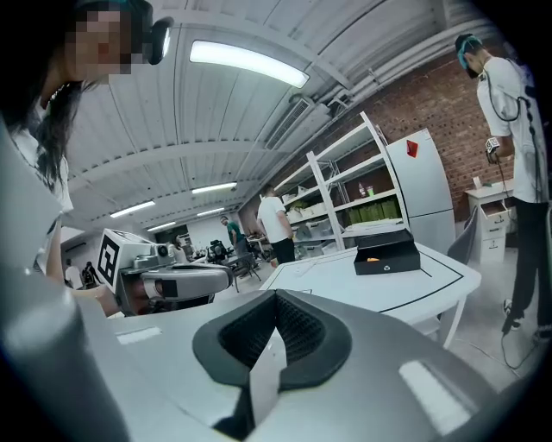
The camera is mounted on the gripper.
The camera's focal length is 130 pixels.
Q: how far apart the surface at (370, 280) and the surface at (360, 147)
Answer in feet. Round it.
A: 7 feet
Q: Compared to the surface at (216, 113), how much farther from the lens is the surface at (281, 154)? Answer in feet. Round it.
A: 6 feet
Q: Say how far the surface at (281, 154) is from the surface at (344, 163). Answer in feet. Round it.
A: 6 feet
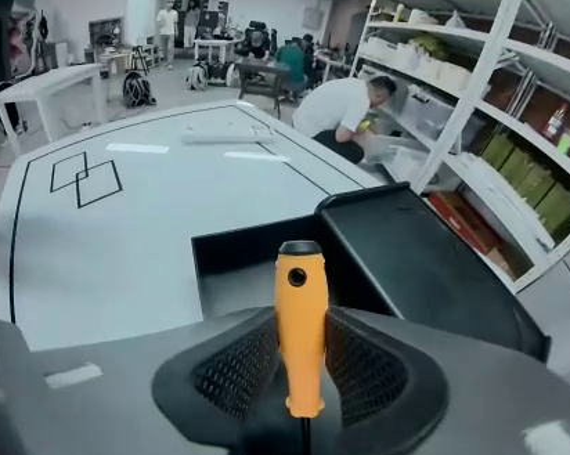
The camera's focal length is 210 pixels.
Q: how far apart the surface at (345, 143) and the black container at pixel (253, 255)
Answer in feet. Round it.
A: 4 feet
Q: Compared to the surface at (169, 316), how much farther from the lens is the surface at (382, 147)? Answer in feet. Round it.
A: 5 feet
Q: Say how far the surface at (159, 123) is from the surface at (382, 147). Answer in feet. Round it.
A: 6 feet
